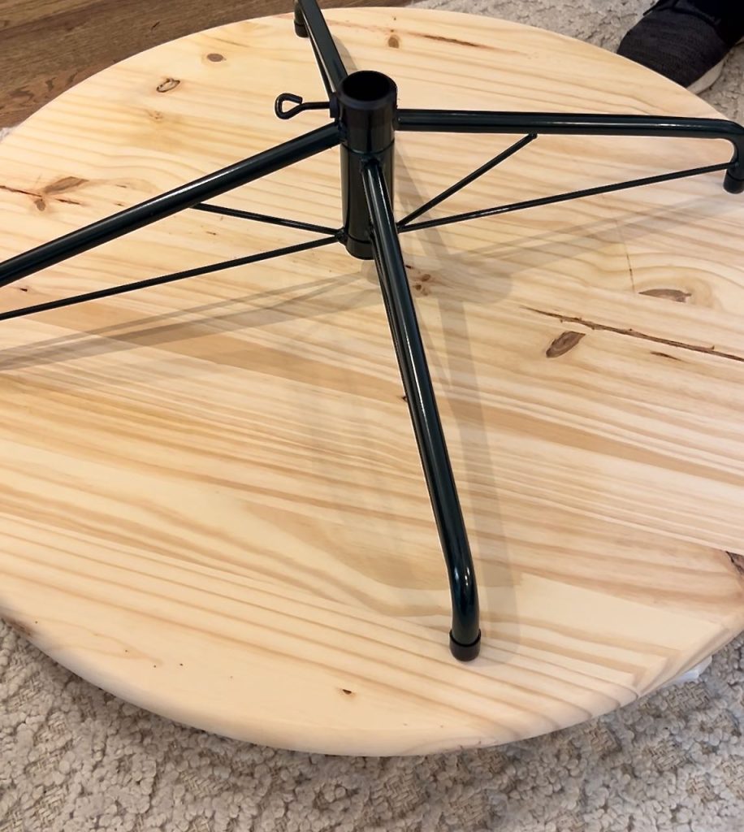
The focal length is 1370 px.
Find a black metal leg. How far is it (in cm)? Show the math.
Pixel: (424, 413)
Edges: (369, 163), (473, 654)
Apparent span = √((473 - 369)² + (654 - 163)²) = 502 px
True span ≈ 37.7 cm
Depth = focal length · true span / apparent span = 1370 · 37.7 / 502 = 102.9 cm
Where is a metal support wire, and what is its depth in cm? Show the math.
Pixel: (562, 197)
Edges: (400, 230), (727, 165)
Apparent span = √((727 - 400)² + (230 - 165)²) = 333 px
True span ≈ 30.3 cm
Depth = focal length · true span / apparent span = 1370 · 30.3 / 333 = 124.7 cm
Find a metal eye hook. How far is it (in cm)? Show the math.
Pixel: (297, 106)
Edges: (274, 106), (330, 105)
Apparent span = √((330 - 274)² + (106 - 105)²) = 56 px
True span ≈ 4.6 cm
Depth = focal length · true span / apparent span = 1370 · 4.6 / 56 = 112.5 cm
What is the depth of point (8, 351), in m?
1.188
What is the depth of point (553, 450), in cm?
113.5
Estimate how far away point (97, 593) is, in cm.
106.8
